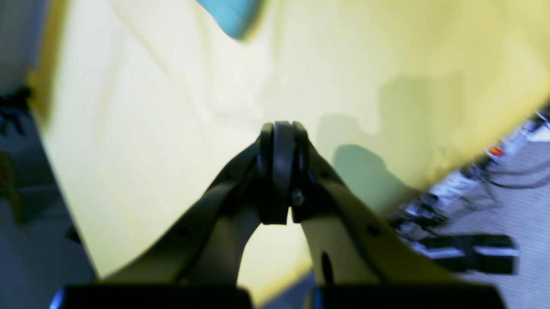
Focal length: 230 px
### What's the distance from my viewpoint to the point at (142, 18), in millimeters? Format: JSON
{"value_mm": 277}

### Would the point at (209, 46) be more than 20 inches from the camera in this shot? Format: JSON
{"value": false}

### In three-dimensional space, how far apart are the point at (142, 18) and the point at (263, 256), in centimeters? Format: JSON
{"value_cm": 30.9}

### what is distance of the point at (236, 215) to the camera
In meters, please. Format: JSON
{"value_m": 0.084}

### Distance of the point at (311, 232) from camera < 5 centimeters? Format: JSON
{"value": false}

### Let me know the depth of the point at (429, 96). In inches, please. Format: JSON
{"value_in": 5.8}

